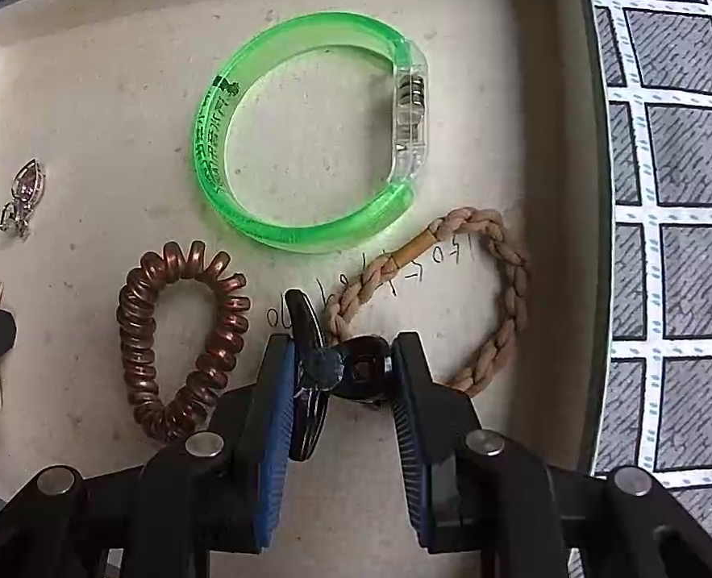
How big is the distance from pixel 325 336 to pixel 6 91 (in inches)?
8.37

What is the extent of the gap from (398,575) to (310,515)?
3.2cm

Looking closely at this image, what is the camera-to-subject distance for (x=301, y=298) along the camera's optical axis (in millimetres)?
135

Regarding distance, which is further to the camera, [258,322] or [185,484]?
[258,322]

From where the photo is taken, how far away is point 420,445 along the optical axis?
0.081m

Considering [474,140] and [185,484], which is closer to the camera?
[185,484]

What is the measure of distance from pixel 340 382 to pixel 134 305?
0.063m

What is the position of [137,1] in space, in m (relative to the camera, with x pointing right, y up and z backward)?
(-0.093, 0.120, -0.169)

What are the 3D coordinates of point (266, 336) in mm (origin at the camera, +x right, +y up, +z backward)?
(-26, -14, -145)

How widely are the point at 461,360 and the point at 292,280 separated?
5.4 centimetres

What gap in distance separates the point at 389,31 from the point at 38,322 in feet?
0.548

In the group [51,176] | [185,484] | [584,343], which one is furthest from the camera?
[51,176]

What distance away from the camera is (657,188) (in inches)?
5.04

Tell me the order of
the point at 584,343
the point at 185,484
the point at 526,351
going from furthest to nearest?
the point at 526,351 → the point at 584,343 → the point at 185,484

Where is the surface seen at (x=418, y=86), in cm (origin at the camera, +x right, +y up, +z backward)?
(1.8, 5.6, -12.9)

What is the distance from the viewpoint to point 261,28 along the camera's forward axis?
0.527ft

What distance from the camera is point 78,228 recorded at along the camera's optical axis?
0.547 feet

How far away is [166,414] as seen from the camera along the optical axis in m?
0.135

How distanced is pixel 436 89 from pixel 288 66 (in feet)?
0.170

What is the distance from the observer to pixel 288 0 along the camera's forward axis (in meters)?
0.160

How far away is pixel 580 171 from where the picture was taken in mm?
114

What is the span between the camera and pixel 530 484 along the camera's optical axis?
6.8cm
